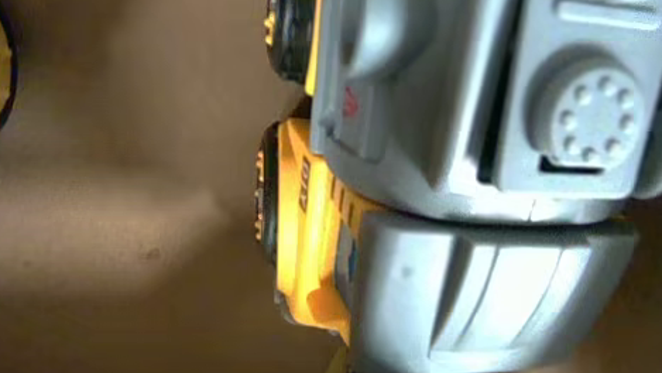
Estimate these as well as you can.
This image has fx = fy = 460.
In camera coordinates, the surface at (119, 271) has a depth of 5.0 inches.
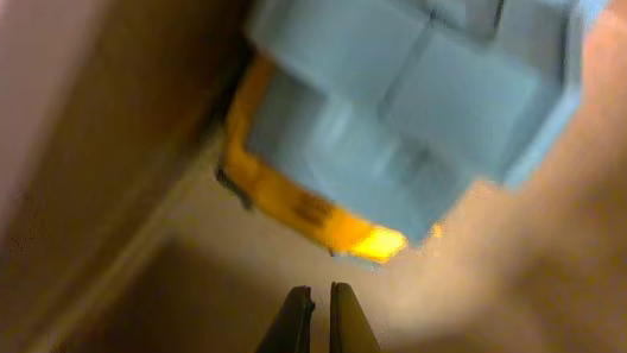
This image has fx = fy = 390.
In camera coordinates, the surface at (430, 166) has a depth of 2.6 inches.
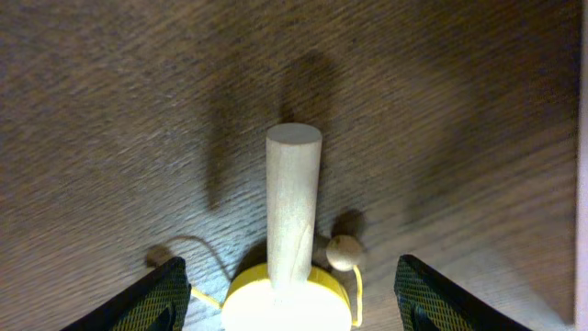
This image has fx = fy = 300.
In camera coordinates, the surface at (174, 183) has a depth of 4.1 inches.
